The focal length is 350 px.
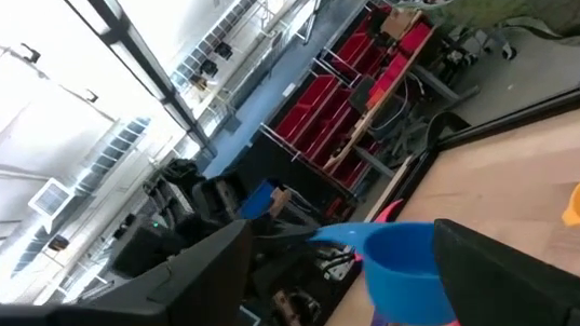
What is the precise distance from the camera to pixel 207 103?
3.949m

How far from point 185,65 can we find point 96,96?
0.894 metres

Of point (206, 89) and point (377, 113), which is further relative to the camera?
point (206, 89)

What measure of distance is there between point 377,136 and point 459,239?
3.662m

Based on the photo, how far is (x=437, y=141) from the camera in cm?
67.6

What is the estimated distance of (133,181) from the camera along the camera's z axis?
3.755 meters

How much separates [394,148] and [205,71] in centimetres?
224.2

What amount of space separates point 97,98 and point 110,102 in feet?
0.558

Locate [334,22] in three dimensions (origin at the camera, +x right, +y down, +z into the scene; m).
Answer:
(0.564, -1.780, 4.449)

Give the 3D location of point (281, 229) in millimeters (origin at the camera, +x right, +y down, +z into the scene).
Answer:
(-8, 62, 323)

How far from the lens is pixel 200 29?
357.2cm

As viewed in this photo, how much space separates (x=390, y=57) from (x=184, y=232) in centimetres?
350.4

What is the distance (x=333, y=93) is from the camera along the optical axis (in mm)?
3947

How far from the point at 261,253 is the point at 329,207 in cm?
339.7

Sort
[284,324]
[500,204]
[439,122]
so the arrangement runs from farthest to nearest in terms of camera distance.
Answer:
[439,122] → [500,204] → [284,324]

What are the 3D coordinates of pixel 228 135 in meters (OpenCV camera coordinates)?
(-0.736, -0.328, 4.259)

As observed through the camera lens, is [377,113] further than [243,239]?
Yes

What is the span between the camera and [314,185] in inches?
147.92

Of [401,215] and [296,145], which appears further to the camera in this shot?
[296,145]

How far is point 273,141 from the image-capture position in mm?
3936

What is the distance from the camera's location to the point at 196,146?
4134 millimetres

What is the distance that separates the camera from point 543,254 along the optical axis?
289mm

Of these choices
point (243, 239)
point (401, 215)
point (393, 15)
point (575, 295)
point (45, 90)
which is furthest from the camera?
point (393, 15)
